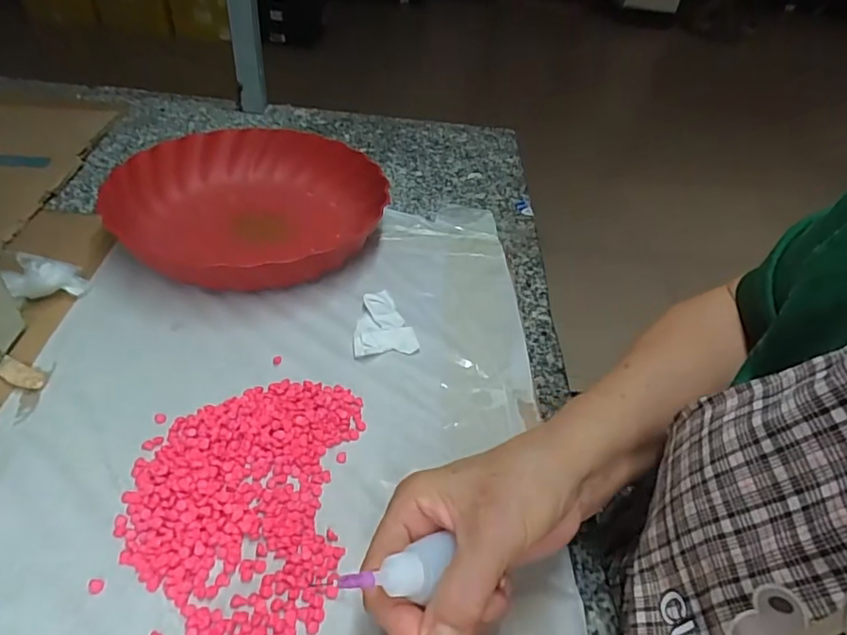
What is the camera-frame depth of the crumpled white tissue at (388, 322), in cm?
42.9
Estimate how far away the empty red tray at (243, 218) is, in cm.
51.2
